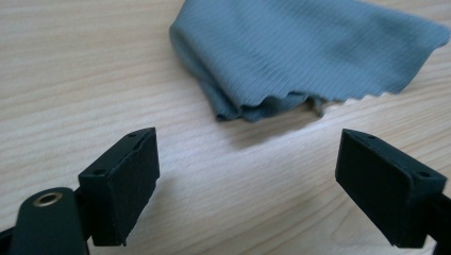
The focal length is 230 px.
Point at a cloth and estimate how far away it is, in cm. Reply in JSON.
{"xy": [303, 52], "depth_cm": 14.9}
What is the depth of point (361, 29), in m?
0.15
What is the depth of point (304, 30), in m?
0.15
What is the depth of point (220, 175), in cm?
11.1
